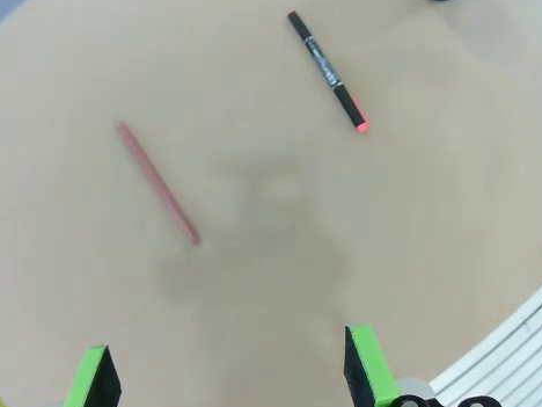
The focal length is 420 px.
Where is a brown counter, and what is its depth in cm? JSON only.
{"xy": [407, 209], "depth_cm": 37.6}
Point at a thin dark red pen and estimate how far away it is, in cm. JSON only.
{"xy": [158, 182], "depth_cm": 39.8}
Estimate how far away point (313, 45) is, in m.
0.368
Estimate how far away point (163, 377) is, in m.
0.412
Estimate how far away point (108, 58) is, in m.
0.399
